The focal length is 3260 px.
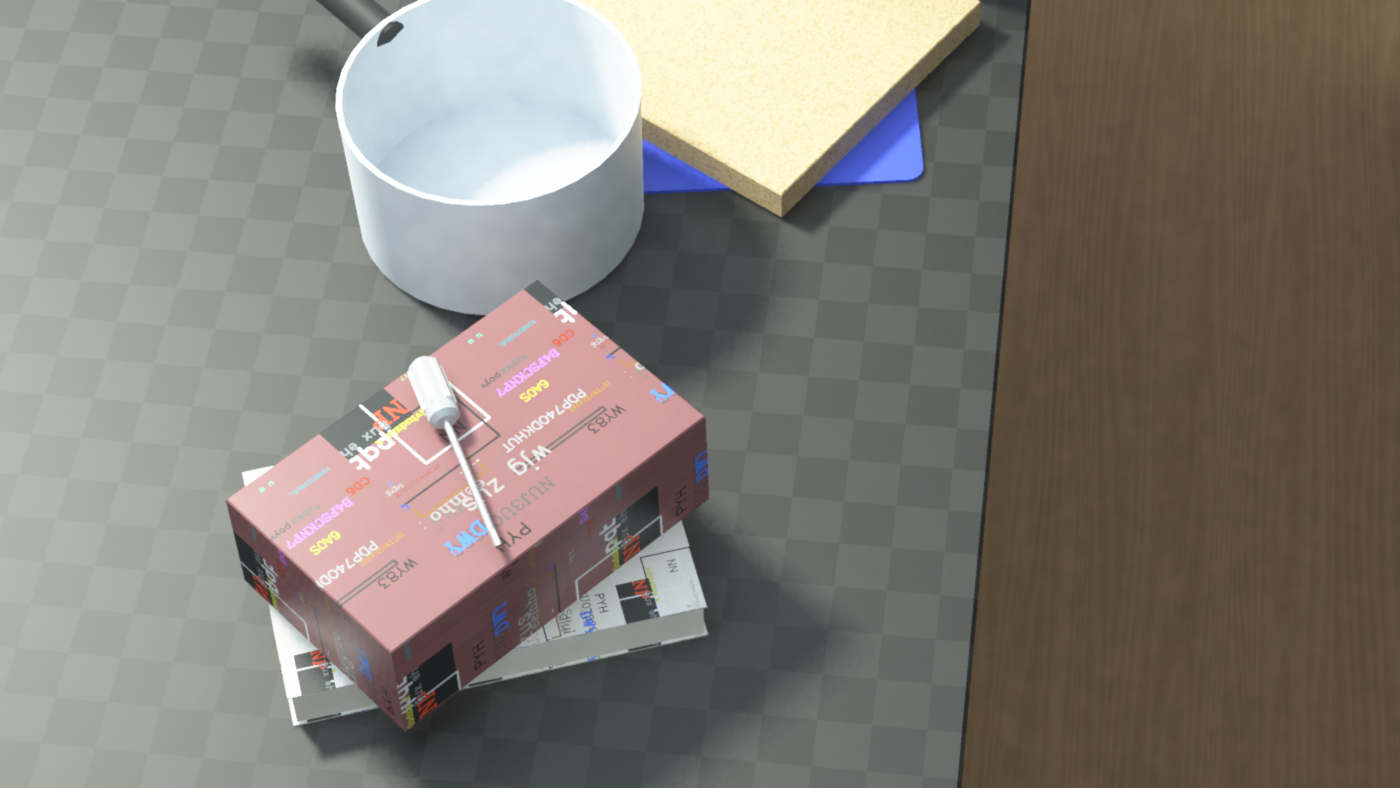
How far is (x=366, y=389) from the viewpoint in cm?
180.8

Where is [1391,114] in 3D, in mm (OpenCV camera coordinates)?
(607, -245, 2866)

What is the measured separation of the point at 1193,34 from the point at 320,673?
1501 millimetres

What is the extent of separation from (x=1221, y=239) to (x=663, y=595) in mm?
1215

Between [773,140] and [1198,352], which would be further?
[1198,352]

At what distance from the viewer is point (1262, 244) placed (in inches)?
109.26

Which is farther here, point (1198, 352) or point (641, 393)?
point (1198, 352)

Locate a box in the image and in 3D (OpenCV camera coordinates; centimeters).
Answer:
(778, 79), at (4.6, -18.5, 191.7)

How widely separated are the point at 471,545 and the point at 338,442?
9.7 cm

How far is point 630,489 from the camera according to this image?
65.11 inches

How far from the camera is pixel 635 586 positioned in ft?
5.53

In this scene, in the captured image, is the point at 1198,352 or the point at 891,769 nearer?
the point at 891,769

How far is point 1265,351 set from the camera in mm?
2701

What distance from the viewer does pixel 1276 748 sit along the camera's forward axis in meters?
2.46

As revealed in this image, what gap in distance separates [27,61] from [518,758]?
594 millimetres

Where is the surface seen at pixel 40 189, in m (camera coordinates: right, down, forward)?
(-0.386, -0.120, 1.910)

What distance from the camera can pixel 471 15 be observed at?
1879 mm

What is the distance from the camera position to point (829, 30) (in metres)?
1.94

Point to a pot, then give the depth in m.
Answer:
(491, 138), 1.916 m
